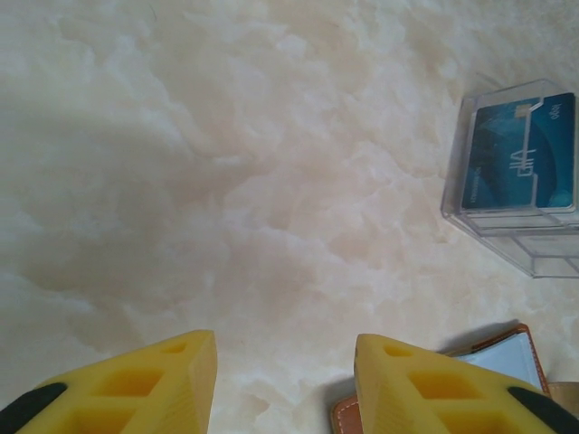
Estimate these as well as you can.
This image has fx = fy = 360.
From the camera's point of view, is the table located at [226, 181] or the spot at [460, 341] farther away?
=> The spot at [460, 341]
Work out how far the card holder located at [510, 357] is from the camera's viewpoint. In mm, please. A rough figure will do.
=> 207 millimeters
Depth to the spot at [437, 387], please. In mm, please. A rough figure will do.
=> 72 millimeters
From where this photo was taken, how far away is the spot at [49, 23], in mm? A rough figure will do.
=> 147 millimeters
